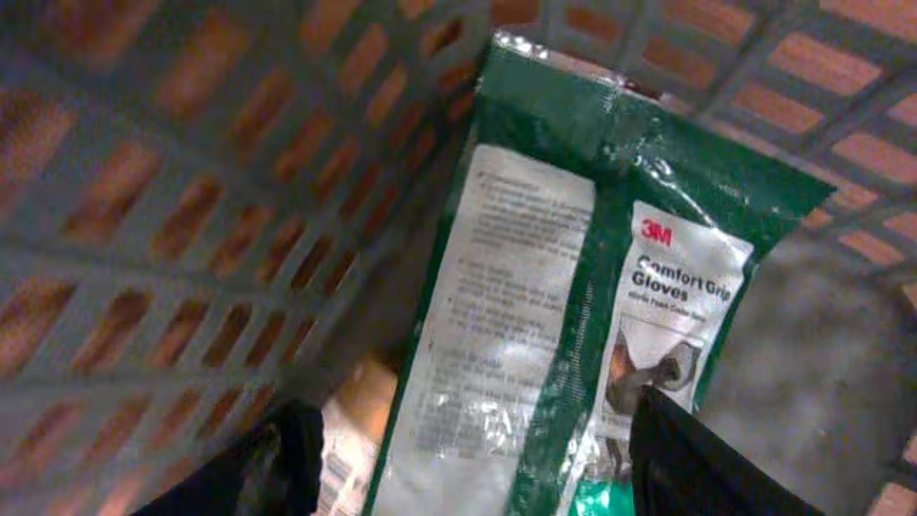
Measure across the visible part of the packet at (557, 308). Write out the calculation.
Real span ≈ 12.7 cm
Endpoints: (429, 272), (717, 353)
Apparent span = √((717 - 429)² + (353 - 272)²) = 299 px
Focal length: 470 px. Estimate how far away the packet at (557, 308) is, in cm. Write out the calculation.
Distance = focal length × real span / apparent span = 470 × 12.7 / 299 = 20.0 cm
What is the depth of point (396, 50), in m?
0.165
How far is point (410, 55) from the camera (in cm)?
17.0
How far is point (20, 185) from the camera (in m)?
0.091
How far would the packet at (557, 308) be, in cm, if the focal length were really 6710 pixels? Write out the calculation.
Distance = focal length × real span / apparent span = 6710 × 12.7 / 299 = 285.0 cm
